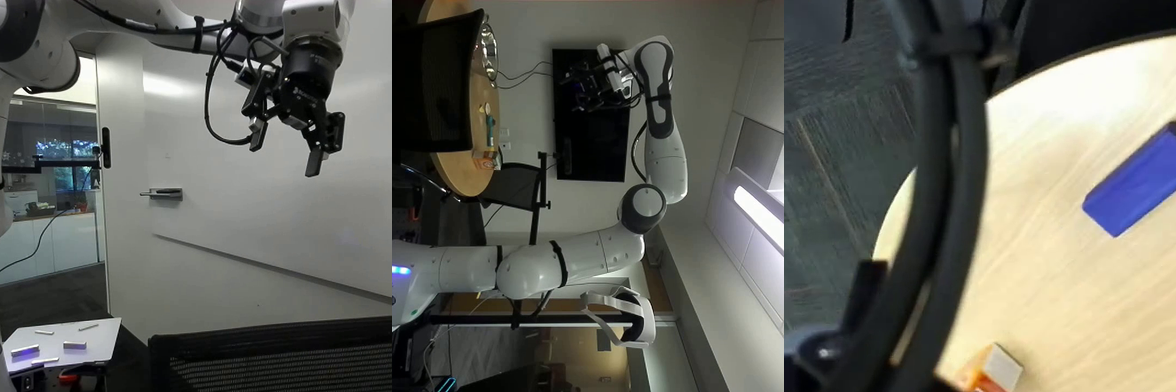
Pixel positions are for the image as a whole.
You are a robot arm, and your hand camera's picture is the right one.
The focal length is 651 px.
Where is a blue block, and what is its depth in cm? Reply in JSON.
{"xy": [1145, 179], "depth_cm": 63.1}
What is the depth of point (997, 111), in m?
0.681
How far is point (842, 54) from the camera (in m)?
1.595
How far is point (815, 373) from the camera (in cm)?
10.9
